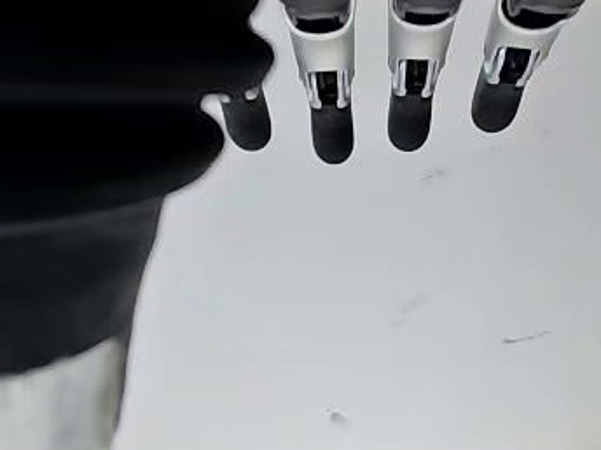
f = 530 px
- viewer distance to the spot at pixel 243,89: 3 in
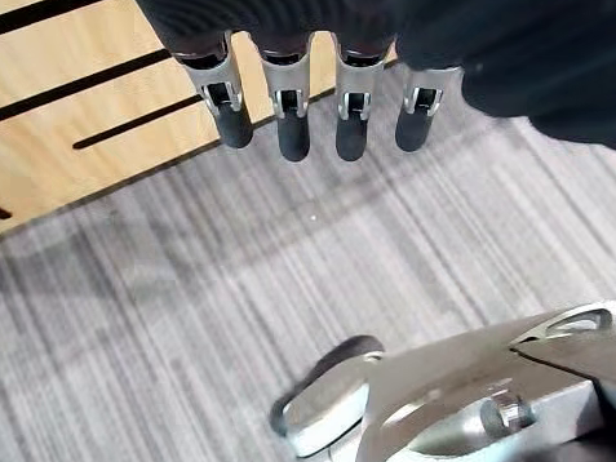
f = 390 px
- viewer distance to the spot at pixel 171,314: 23 in
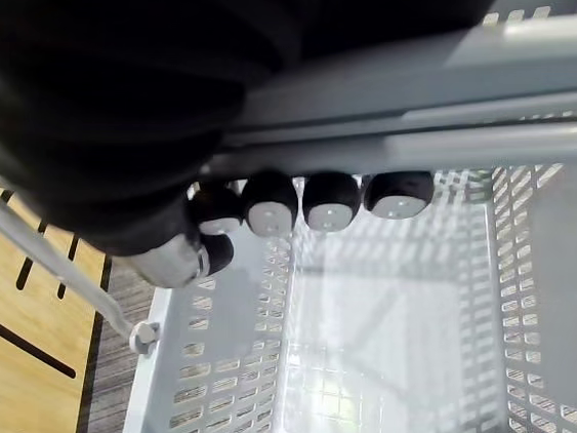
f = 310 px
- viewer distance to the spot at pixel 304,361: 12 in
